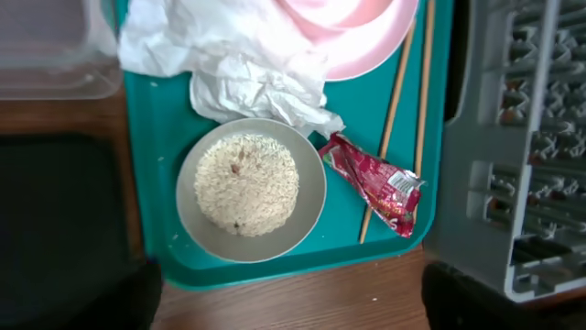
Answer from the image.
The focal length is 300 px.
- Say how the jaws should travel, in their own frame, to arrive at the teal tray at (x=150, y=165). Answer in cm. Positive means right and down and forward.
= -12, +4, +15
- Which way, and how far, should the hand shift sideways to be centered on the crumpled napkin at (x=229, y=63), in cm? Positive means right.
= -4
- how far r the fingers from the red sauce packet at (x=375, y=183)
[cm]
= 22
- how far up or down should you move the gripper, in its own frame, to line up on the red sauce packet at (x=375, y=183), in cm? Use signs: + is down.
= +8
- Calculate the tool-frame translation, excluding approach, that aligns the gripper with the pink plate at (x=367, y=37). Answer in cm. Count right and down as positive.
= +7, -6
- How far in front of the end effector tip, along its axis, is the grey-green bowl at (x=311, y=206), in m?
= 0.16
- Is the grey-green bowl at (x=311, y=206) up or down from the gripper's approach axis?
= down
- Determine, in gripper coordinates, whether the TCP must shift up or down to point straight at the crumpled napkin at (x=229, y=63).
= up
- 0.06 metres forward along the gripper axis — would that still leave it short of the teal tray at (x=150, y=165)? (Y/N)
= Y
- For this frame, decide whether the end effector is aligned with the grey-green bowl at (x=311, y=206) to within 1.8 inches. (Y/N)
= N
